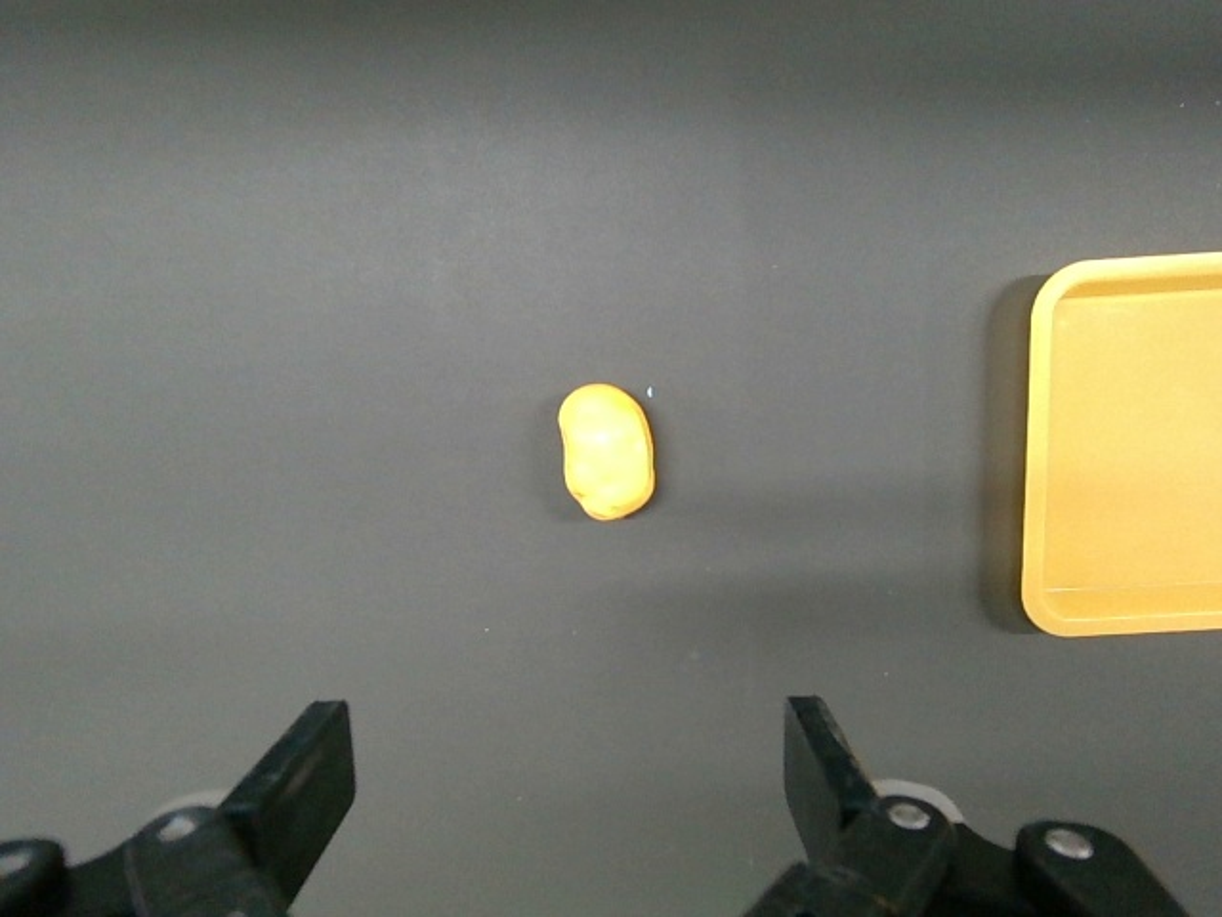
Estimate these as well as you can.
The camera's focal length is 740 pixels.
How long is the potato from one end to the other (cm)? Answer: 9.6cm
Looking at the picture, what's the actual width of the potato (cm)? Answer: 6.1cm
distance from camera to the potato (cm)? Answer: 49.4cm
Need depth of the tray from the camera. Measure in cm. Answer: 53.0cm
